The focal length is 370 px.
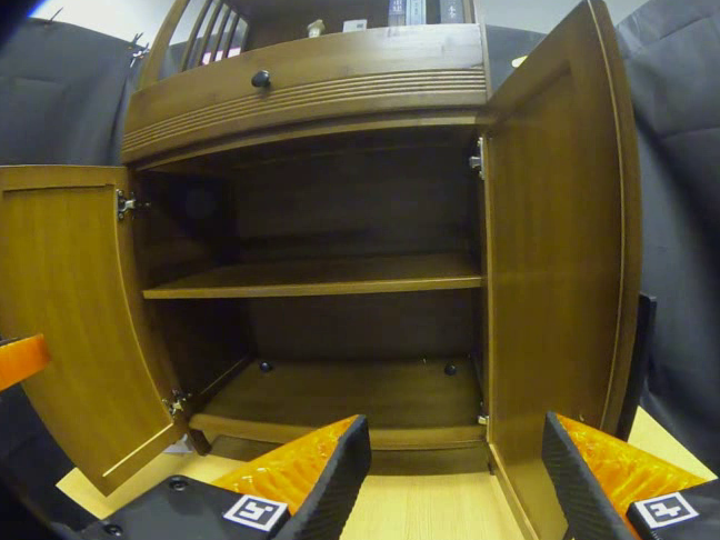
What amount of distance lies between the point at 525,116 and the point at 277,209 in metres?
0.667

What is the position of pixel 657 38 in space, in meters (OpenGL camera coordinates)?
(0.784, 0.803, -0.536)

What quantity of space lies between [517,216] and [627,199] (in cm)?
16.1

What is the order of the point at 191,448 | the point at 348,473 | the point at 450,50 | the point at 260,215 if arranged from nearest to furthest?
1. the point at 348,473
2. the point at 450,50
3. the point at 191,448
4. the point at 260,215

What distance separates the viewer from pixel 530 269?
250 mm

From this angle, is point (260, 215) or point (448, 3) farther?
point (260, 215)

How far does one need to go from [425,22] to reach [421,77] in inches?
9.38

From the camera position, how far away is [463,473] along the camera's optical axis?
0.498 meters

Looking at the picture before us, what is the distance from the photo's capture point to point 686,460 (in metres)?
0.308

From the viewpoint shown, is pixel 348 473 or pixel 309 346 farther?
pixel 309 346

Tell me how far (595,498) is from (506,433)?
1.150 feet

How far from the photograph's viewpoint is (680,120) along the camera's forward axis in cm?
56.4

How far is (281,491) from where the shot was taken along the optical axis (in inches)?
3.53

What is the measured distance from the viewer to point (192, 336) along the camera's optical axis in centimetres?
65.3

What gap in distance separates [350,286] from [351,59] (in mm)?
323

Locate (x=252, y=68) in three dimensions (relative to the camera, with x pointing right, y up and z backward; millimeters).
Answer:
(-171, 308, -406)

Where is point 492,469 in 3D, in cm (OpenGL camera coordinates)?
(18.9, -36.7, -45.7)

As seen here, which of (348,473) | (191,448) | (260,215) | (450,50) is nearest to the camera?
(348,473)

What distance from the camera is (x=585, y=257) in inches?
6.06

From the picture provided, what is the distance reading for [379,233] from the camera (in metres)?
0.776

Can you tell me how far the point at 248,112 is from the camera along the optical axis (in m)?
0.410

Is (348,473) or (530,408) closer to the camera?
(348,473)

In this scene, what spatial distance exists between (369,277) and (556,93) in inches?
13.35
